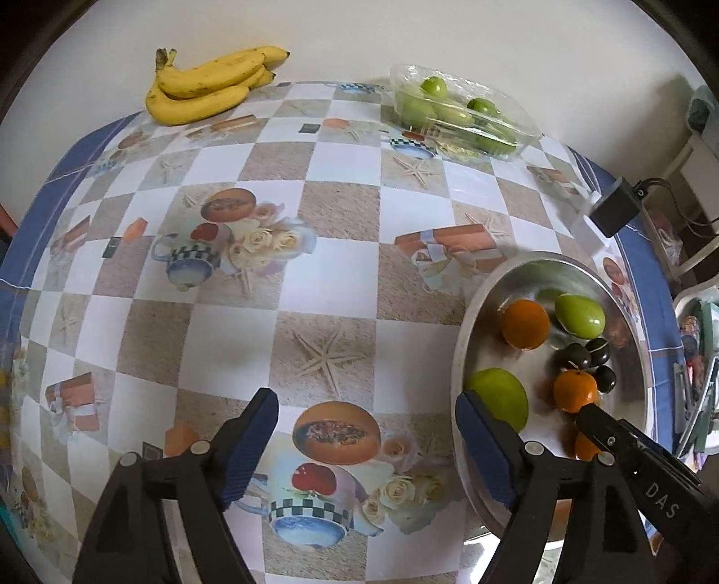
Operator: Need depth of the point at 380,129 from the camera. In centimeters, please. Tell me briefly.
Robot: The distance from the camera to the point at 380,129 is 26.2 centimeters.
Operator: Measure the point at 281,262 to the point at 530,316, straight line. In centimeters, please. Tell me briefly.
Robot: The real-world distance between the point at 281,262 and the point at 530,316 is approximately 18.0 centimeters.
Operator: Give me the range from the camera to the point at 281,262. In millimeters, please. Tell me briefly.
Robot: The point at 281,262 is at a depth of 191 millimeters.
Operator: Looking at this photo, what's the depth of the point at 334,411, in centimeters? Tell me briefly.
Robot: The range from the camera to the point at 334,411 is 16.1 centimeters.
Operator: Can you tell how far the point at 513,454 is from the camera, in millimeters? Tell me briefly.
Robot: From where the picture was taken, the point at 513,454 is about 68 millimeters away.
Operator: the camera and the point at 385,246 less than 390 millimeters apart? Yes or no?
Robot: yes
